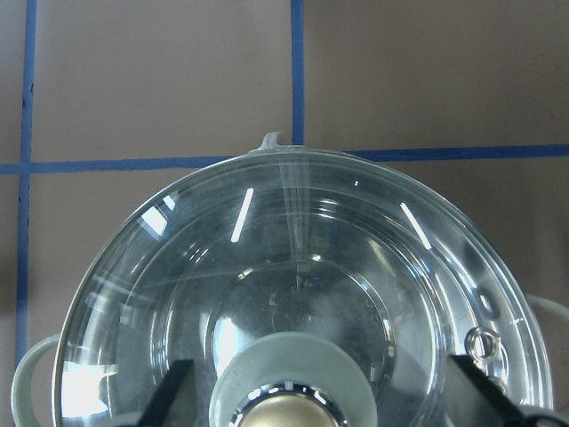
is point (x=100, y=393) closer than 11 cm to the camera nope
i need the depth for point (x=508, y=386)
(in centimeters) 20.0
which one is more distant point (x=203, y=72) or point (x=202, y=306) point (x=203, y=72)
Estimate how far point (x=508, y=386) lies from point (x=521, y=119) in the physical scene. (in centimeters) 22.4
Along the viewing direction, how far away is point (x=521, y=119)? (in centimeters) 33.4
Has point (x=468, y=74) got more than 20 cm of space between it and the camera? yep
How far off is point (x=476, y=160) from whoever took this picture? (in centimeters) 33.4
